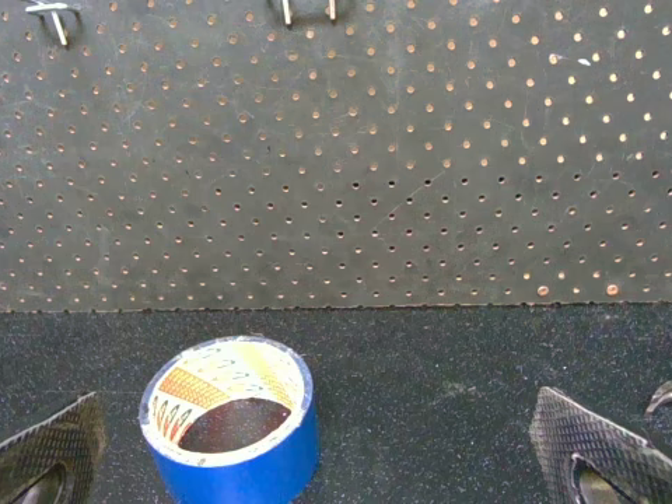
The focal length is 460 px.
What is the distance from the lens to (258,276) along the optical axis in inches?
14.53

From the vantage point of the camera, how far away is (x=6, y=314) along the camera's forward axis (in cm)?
39.7

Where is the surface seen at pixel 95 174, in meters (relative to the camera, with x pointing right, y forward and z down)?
(-0.182, 0.341, -0.059)

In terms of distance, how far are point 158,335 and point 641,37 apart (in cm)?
38.9

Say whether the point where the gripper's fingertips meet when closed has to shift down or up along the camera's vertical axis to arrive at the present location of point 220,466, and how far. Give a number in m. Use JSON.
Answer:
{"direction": "down", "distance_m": 0.064}

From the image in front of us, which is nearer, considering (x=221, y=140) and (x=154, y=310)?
(x=221, y=140)

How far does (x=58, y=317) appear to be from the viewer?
390 millimetres

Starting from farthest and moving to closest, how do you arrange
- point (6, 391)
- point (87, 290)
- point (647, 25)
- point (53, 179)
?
point (87, 290), point (53, 179), point (6, 391), point (647, 25)

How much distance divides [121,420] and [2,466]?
0.252 metres

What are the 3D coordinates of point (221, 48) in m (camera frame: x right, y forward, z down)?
(-0.075, 0.297, -0.133)

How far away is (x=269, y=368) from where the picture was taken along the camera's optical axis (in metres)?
0.274

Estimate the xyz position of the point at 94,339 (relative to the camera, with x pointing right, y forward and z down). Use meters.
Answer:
(-0.195, 0.361, 0.071)

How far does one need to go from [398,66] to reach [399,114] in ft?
0.098

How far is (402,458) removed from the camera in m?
0.255

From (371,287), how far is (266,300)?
0.286 feet

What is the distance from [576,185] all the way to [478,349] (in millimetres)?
132

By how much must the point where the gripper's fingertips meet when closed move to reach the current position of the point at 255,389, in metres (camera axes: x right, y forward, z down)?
(-0.049, 0.195, 0.058)

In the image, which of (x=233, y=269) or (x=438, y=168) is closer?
(x=438, y=168)

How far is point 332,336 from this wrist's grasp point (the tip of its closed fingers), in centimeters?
25.1

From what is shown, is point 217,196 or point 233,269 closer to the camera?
point 217,196

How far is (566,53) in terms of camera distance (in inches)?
11.32

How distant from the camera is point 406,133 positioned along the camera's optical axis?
0.313 metres

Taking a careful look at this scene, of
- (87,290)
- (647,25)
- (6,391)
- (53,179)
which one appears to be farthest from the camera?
(87,290)

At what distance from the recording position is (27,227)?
0.363 metres

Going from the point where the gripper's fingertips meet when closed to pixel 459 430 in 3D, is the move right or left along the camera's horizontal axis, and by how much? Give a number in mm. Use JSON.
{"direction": "right", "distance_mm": 75}

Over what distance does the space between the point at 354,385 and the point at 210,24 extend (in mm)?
253

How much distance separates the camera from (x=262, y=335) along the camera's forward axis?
13.95 inches
